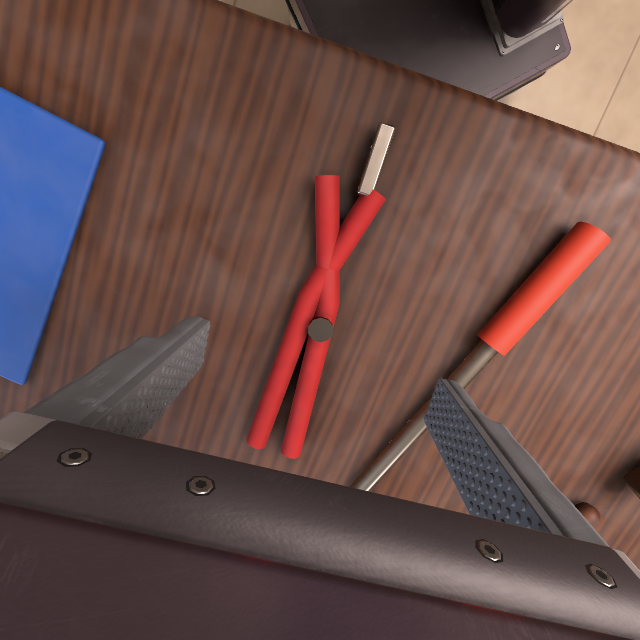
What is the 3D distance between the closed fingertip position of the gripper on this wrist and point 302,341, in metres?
0.127

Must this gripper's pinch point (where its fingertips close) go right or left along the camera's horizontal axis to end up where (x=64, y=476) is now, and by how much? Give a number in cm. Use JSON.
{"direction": "left", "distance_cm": 3.9}

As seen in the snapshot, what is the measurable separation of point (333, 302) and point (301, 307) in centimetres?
2.5

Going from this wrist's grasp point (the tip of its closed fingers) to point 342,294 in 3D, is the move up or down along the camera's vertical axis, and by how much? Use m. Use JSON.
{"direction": "up", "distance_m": 0.046}

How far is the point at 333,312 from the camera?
0.989 feet

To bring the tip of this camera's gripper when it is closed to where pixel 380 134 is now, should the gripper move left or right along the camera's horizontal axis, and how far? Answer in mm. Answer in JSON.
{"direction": "right", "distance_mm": 42}

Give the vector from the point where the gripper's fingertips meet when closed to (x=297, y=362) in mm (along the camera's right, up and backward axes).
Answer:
(-20, -12, -146)

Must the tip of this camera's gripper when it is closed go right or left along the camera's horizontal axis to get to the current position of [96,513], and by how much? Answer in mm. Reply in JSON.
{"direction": "left", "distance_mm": 31}

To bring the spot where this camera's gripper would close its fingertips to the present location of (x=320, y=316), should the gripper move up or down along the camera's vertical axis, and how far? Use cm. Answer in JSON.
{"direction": "up", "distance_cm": 2.8}

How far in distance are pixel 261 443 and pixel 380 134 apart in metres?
0.261

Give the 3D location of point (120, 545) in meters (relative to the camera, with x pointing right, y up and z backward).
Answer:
(-0.025, -0.029, -0.049)

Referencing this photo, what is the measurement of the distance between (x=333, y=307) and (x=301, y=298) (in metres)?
0.026

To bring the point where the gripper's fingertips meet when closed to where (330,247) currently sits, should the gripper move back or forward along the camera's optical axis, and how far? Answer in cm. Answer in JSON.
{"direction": "forward", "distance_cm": 10.3}

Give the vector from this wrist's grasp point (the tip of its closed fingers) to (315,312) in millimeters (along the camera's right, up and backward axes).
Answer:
(-4, 31, -122)

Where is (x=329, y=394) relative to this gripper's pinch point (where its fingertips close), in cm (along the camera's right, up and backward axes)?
(0.8, -4.1, -15.3)

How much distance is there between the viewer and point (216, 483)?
6.5 centimetres

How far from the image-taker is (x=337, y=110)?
278mm

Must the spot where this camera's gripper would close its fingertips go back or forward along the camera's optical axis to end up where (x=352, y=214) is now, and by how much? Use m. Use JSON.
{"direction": "forward", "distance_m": 0.099}

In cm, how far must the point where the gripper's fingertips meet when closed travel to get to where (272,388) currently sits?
14.3

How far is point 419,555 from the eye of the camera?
0.061 m
